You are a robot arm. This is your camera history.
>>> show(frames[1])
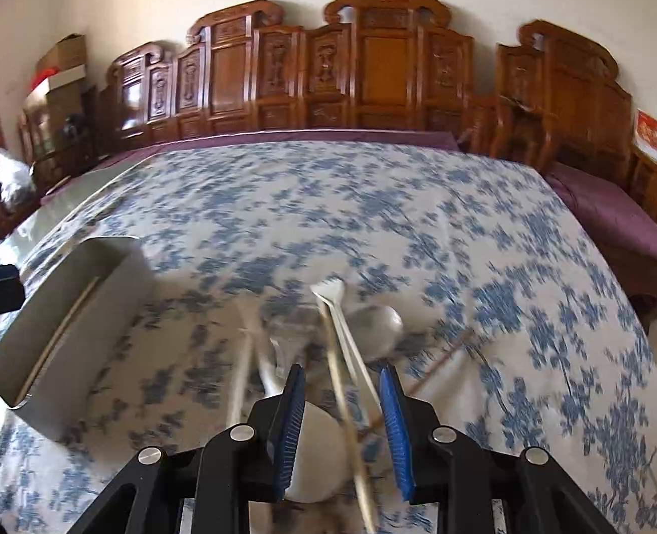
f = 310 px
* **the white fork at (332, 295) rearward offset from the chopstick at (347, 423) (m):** 0.075
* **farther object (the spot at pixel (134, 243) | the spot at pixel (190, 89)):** spot at pixel (190, 89)
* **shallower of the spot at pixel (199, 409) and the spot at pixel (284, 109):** spot at pixel (199, 409)
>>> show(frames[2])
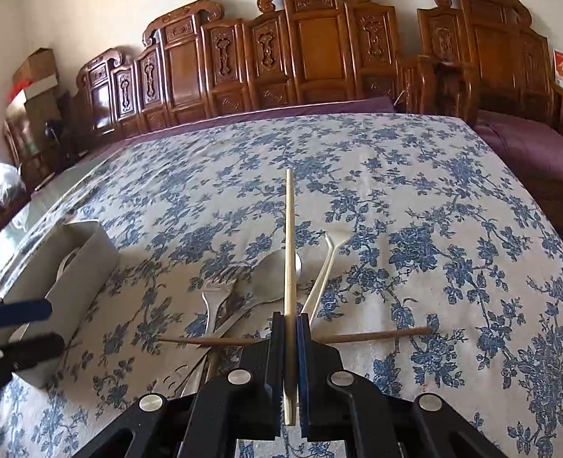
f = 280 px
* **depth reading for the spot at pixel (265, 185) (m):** 0.378
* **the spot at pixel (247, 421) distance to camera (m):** 0.058
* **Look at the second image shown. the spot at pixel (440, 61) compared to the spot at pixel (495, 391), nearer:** spot at pixel (495, 391)
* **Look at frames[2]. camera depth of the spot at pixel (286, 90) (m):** 1.196
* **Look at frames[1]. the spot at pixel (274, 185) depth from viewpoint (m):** 0.466
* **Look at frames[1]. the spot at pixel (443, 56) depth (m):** 0.968
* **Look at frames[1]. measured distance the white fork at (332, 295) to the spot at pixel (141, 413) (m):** 0.177
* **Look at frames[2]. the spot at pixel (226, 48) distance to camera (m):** 1.175
